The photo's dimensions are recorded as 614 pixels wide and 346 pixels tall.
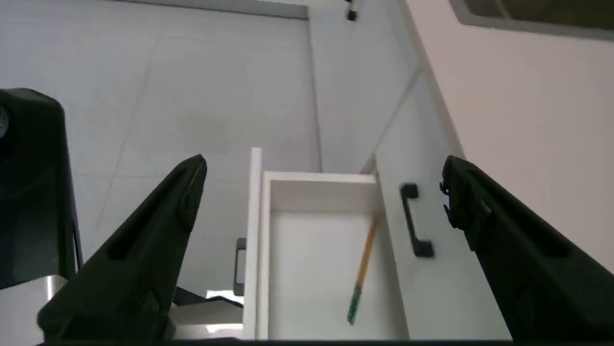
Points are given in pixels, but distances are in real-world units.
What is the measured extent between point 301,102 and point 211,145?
0.400 metres

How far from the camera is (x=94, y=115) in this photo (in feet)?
4.045

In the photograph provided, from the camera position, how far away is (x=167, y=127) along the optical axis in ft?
3.948

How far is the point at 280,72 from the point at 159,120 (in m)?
0.535

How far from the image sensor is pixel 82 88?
1301mm

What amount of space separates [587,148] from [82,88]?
1615mm

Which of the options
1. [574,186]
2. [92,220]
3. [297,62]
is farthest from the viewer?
[297,62]

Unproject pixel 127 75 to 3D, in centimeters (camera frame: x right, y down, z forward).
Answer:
(-77.6, -42.4, 133.3)

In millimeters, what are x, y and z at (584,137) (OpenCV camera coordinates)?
(274, -35, 301)

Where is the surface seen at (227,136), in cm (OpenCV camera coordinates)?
(-29.7, -13.8, 118.2)

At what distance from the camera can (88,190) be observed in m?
1.083

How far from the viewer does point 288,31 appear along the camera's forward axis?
4.853 feet

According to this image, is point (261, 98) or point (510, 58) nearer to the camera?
point (510, 58)

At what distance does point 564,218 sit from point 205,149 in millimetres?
1084

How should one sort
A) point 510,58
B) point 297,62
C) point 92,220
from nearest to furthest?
point 510,58 < point 92,220 < point 297,62

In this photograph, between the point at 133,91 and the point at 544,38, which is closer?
the point at 544,38

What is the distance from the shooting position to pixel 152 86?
51.27 inches

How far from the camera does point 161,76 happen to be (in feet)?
4.347

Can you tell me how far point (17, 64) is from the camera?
136.1cm

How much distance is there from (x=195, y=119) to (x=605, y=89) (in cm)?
117.2

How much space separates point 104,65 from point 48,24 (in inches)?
18.33

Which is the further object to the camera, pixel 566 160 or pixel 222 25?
pixel 222 25

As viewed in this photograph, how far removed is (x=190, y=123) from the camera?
3.970 feet
